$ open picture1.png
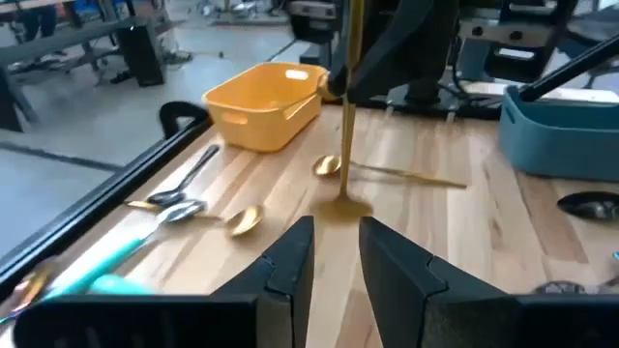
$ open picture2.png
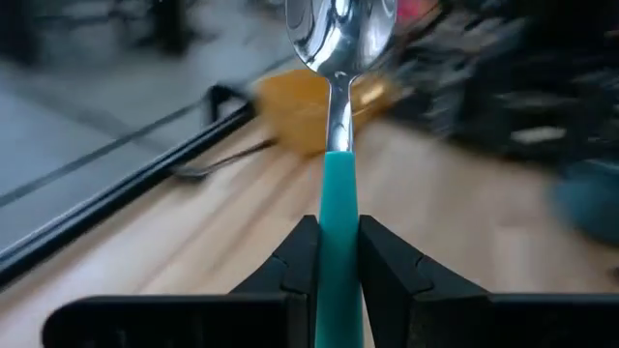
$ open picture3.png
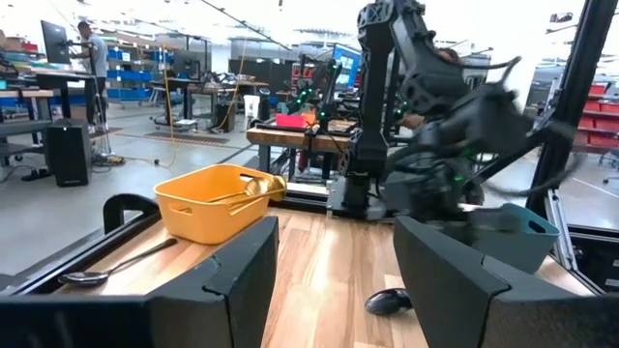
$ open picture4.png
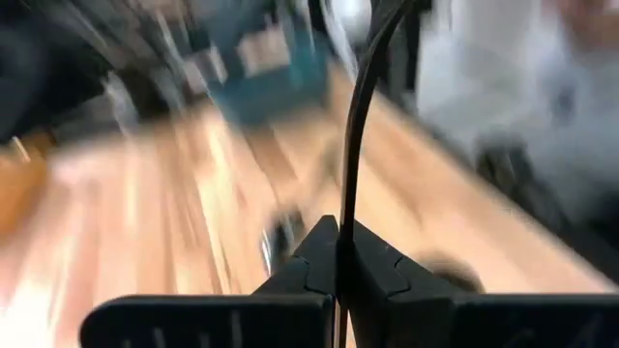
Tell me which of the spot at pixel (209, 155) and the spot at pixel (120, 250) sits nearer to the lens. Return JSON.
{"result": "spot at pixel (120, 250)"}

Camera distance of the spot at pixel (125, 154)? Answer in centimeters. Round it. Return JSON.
{"result_cm": 53}

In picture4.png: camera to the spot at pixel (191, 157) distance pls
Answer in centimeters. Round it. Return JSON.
{"result_cm": 50}

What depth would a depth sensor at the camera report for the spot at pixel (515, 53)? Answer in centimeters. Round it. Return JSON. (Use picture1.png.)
{"result_cm": 19}

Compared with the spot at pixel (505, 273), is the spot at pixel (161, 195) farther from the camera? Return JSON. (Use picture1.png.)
{"result": true}

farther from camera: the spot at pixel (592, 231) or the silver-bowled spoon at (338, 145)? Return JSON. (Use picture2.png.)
{"result": "spot at pixel (592, 231)"}

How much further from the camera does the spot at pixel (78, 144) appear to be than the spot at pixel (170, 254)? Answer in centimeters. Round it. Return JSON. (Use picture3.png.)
{"result_cm": 242}

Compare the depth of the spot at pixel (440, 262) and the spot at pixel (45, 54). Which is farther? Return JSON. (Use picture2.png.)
{"result": "spot at pixel (45, 54)"}

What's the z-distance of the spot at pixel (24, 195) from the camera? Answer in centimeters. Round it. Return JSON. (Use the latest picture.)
{"result_cm": 46}

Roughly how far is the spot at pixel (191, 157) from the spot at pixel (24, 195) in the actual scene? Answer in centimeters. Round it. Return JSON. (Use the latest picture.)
{"result_cm": 25}

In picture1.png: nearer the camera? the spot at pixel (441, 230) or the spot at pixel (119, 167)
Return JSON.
{"result": "spot at pixel (441, 230)"}

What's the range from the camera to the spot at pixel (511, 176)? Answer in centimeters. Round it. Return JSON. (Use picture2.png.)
{"result_cm": 51}

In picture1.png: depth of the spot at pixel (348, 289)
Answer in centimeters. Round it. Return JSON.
{"result_cm": 30}

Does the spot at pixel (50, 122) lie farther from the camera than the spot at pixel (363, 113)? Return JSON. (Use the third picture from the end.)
{"result": true}

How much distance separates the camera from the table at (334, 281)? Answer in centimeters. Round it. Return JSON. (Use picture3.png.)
{"result_cm": 45}

